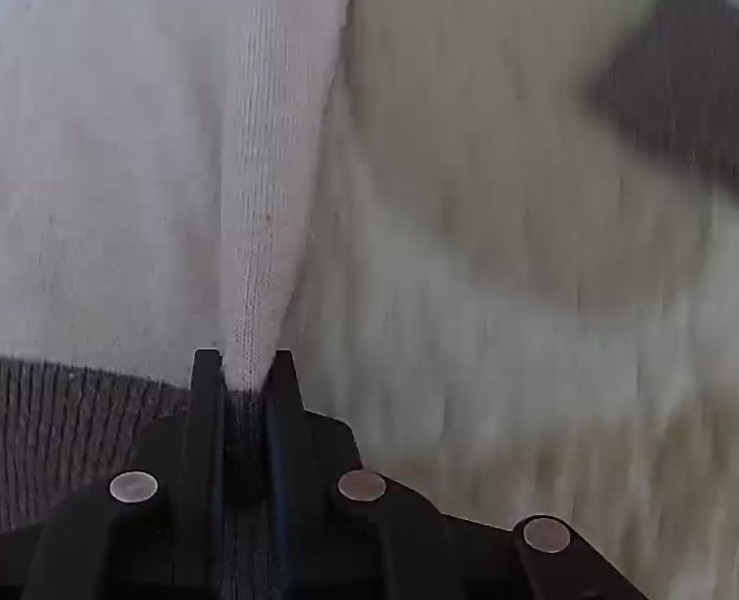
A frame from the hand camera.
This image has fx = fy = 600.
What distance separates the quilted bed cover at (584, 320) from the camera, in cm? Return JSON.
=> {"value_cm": 13.2}
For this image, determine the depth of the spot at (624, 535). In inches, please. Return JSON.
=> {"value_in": 4.6}
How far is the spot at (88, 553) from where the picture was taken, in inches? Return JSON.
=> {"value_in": 2.4}
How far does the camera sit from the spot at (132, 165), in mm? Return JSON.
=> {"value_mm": 151}
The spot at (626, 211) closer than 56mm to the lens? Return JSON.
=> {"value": false}
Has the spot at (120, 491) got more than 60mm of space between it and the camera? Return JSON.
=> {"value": true}
